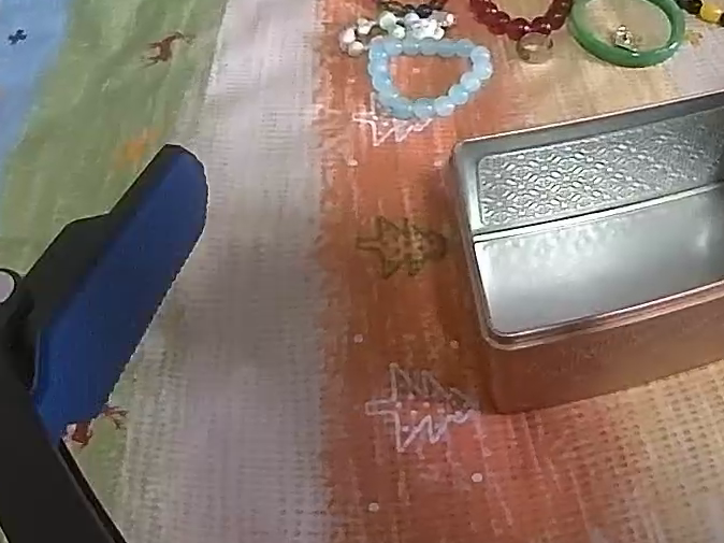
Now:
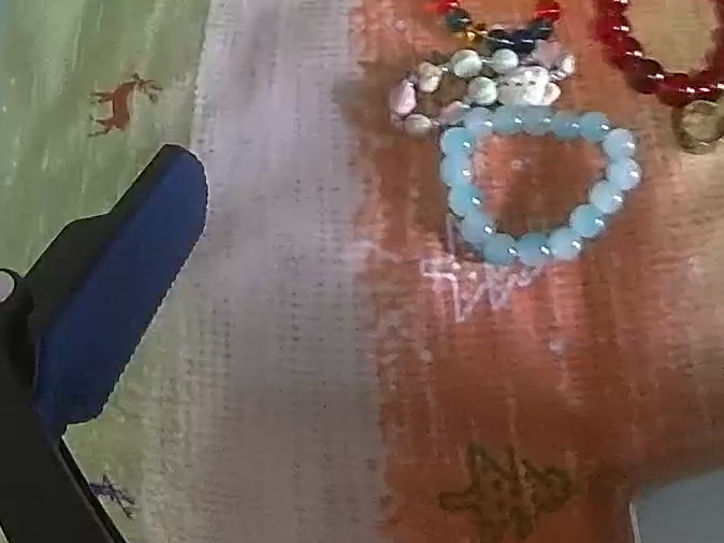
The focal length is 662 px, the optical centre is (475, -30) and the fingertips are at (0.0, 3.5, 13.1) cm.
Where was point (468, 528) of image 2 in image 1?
[374, 262]
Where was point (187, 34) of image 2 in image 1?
[212, 13]
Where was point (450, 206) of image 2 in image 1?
[373, 87]
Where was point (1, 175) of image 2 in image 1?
[71, 96]
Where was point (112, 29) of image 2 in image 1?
[160, 13]
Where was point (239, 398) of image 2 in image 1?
[227, 190]
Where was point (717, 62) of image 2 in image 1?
[547, 16]
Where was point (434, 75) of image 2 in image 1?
[367, 26]
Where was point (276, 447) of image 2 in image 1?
[249, 215]
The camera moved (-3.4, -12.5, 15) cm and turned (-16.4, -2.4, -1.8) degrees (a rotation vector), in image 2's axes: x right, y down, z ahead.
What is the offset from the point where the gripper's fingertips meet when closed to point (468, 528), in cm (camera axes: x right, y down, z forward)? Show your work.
Same point in image 1: (374, 262)
Lens distortion: too large to triangulate
Estimated depth ≈ 15.1 cm
Right of the camera ≈ -0.2 cm
Down from the camera ≈ 17.3 cm
From the fingertips = (right, down, depth) - fingertips = (-0.2, 17.3, 15.1) - (0.0, 3.5, 13.1) = (-0.2, 13.8, 2.0) cm
Between the fingers? no
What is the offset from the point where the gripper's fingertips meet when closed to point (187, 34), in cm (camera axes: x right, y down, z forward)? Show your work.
Same point in image 1: (212, 13)
Lens distortion: large, but it mostly cancels out here
Without the rotation = (212, 13) rotated by (16.4, 2.4, 1.8) degrees = (240, -186)
Shift in y = -186 - 34 = -220 px
Pixels from centre = -186 - (-30) = -156 px
Depth = (focal length * move down - pixels from centre * move ahead) / shift = (662 * (-12.5) - (-156) * 15) / (-220) = (-8275 - (-2340)) / (-220) = -5935 / (-220) = 27.0 cm
Right of the camera ≈ -12.7 cm
Down from the camera ≈ 2.8 cm
From the fingertips = (right, down, depth) - fingertips = (-12.7, 2.8, 27.0) - (0.0, 3.5, 13.1) = (-12.7, -0.7, 13.9) cm
Between the fingers? no
